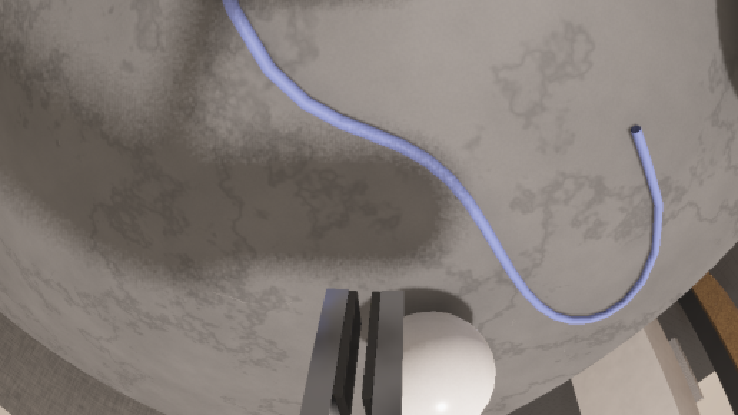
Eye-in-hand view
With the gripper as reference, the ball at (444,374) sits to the right.
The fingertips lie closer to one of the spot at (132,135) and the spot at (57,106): the spot at (132,135).
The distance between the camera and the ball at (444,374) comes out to 11.4 cm.
